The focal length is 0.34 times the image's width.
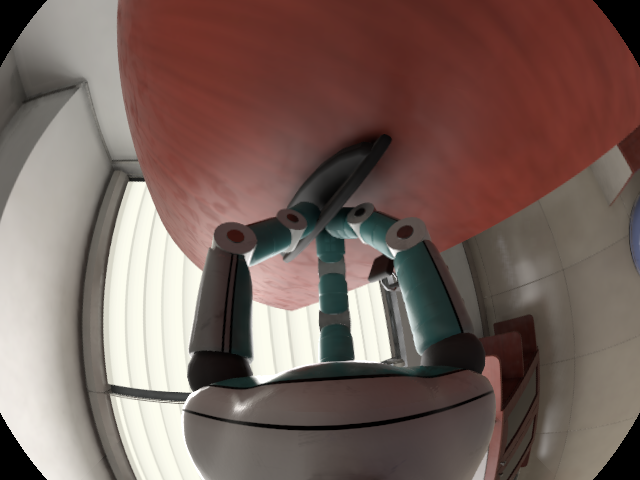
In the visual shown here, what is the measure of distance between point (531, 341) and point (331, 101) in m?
1.67

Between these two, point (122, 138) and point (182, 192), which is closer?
point (182, 192)

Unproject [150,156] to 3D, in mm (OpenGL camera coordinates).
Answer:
(-201, 99, -193)

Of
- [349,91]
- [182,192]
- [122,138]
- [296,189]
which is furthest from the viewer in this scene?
[122,138]

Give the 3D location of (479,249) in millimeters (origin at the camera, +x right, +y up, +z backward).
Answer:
(1228, -73, -1377)

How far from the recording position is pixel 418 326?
0.183ft

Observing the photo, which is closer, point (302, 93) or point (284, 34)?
point (284, 34)

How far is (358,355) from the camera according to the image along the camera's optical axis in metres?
0.77

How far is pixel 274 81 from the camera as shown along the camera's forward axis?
0.08 meters

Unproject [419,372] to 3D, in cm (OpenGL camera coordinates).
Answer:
(2.1, -2.8, -3.7)

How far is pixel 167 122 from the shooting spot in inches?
5.06

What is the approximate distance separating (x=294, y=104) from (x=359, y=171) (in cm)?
4.6

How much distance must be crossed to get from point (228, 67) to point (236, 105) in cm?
2.3

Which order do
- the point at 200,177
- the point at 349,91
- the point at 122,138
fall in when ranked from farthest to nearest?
the point at 122,138
the point at 200,177
the point at 349,91

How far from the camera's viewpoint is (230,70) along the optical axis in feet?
0.27

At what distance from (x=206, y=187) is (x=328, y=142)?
12.8cm

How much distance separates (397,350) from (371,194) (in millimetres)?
999

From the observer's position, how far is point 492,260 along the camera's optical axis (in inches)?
49.88

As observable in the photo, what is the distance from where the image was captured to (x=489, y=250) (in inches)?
51.01

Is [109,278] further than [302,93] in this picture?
Yes

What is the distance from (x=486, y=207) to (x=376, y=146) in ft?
0.29

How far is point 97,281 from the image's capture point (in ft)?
1.43

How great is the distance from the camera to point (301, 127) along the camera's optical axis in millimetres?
102
